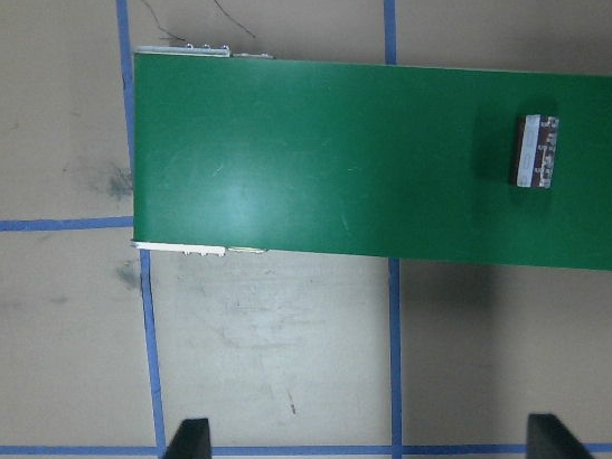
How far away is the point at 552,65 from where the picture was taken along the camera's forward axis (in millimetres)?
456

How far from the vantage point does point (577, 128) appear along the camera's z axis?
15.65 inches

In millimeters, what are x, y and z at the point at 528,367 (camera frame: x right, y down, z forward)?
(216, 134, 492)

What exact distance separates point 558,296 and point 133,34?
1.534 ft

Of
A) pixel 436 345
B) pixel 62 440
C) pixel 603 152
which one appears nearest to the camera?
pixel 603 152

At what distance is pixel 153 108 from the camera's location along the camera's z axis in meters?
0.425

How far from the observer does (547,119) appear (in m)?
0.376

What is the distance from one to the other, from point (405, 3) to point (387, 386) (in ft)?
1.181

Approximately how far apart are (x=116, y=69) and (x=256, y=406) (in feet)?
1.161

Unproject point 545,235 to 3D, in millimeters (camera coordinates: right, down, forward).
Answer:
(192, 5, 407)

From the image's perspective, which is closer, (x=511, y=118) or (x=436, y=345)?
(x=511, y=118)

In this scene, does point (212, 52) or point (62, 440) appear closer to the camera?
point (212, 52)

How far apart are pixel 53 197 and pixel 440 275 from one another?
1.258ft

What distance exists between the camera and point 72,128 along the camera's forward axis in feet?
1.656

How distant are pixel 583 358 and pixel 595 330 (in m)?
0.030

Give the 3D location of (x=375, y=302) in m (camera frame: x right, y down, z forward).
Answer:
(0.067, 0.071, 0.498)

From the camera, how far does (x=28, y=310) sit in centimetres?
53.3

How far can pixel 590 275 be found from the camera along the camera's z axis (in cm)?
47.5

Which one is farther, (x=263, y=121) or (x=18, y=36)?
(x=18, y=36)

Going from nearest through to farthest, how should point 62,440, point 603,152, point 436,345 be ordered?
point 603,152
point 436,345
point 62,440

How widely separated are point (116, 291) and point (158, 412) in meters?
0.132

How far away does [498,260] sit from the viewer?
41.2 cm

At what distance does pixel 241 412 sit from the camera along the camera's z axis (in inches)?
20.70
